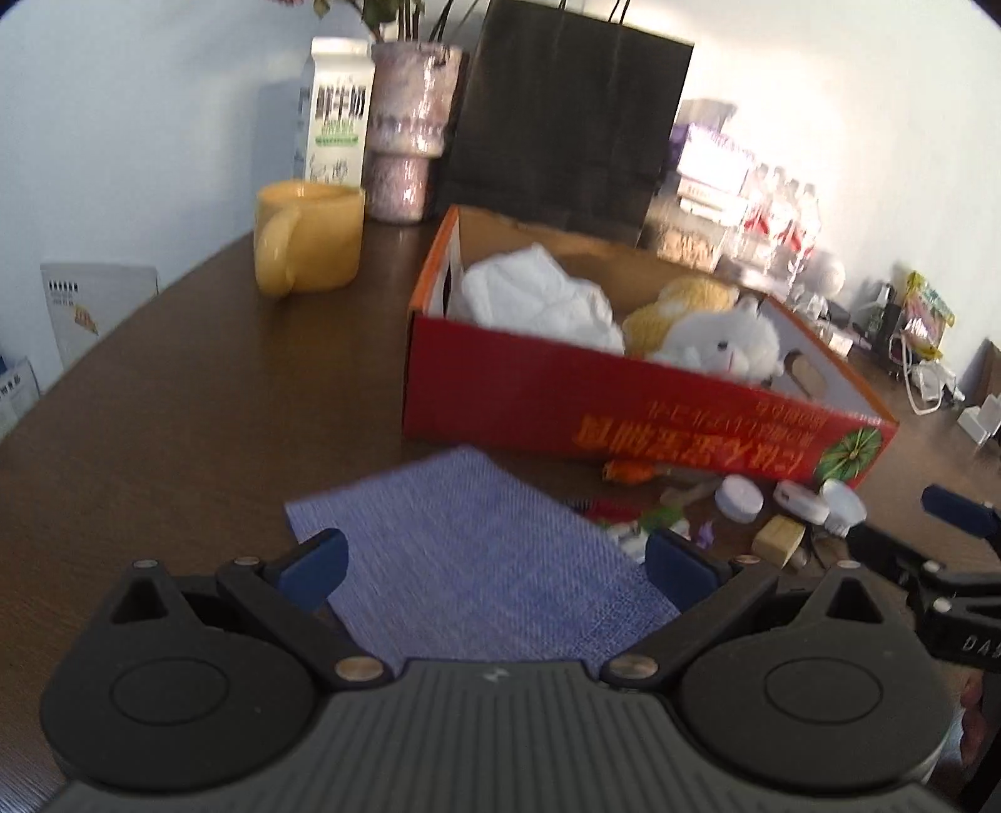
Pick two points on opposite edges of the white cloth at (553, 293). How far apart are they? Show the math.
Real size ≈ 8.9 cm
Edges: (463, 276), (610, 305)
Size in the image = sqrt((610 - 463)^2 + (305 - 276)^2) = 150 px
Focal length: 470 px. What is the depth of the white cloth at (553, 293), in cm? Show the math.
Distance = focal length * real size / size in the image = 470 * 8.9 / 150 = 27.9 cm
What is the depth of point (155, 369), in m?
0.239
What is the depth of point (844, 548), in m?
0.232
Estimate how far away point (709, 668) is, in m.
0.056
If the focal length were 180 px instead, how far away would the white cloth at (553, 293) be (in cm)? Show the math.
Distance = focal length * real size / size in the image = 180 * 8.9 / 150 = 10.7 cm
